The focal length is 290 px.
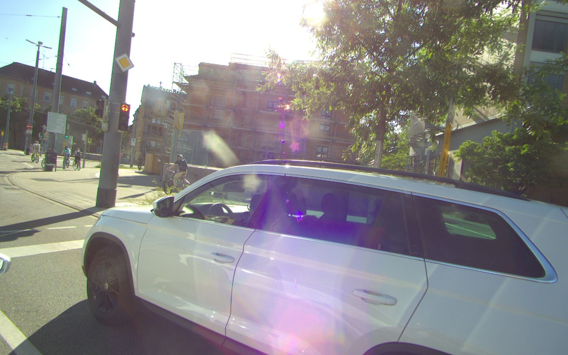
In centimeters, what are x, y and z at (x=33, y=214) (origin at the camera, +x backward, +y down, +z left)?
(-701, 68, 605)

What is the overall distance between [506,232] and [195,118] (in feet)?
113

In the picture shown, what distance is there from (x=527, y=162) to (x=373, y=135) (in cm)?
1772

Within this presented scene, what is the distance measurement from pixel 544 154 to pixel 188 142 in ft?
79.7

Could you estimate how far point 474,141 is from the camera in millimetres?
25121

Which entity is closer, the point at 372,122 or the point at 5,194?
the point at 372,122

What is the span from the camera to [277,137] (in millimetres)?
32406

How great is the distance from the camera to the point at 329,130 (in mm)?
33314

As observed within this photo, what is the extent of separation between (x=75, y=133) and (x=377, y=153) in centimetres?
8186

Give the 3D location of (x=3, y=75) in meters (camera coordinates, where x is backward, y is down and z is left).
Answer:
(-65.85, -23.86, 63.49)

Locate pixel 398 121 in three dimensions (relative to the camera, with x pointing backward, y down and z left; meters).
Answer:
(-4.99, -1.05, -1.94)

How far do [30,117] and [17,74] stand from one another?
12063mm

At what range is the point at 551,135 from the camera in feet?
11.1

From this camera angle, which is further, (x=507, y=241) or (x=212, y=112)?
(x=212, y=112)

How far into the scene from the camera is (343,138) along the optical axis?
108ft

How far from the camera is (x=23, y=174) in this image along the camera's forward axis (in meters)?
16.5

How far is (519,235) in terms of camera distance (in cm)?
136

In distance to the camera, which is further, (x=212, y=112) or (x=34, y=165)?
(x=212, y=112)

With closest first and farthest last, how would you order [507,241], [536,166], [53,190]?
1. [507,241]
2. [53,190]
3. [536,166]

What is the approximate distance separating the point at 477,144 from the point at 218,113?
1004 inches

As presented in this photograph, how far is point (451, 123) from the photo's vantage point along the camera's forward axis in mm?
4501

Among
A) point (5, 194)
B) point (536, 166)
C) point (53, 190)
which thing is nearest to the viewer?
point (5, 194)

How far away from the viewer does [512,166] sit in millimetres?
17664
